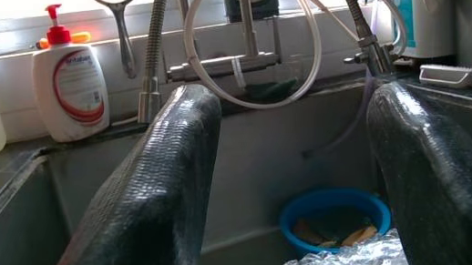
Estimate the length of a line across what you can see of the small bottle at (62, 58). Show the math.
Actual size ~ 19.0 cm
Edges: (49, 6), (82, 137)
Size in pixels = sqrt((82 - 49)**2 + (137 - 6)**2) = 135 px
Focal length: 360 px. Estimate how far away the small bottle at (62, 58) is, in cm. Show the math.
Distance from the camera = focal length * actual size / size in pixels = 360 * 19.0 / 135 = 50.7 cm
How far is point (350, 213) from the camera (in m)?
0.594
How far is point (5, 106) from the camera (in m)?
0.530
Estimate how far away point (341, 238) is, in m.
0.547
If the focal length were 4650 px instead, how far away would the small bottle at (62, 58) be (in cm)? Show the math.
Distance from the camera = focal length * actual size / size in pixels = 4650 * 19.0 / 135 = 654.4 cm
